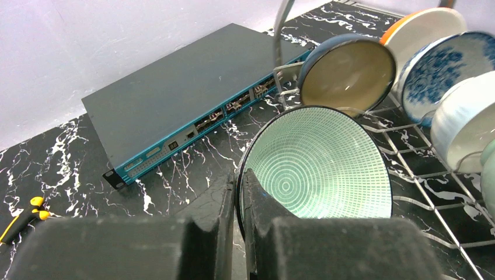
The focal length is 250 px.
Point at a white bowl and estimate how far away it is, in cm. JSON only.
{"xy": [463, 123], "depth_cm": 21.4}
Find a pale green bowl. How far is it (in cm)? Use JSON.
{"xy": [313, 158], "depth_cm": 17.8}
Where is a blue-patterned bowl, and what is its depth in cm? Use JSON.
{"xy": [456, 58], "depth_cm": 27.9}
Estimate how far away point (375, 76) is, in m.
0.319
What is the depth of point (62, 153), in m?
0.519
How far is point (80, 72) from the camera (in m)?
0.587
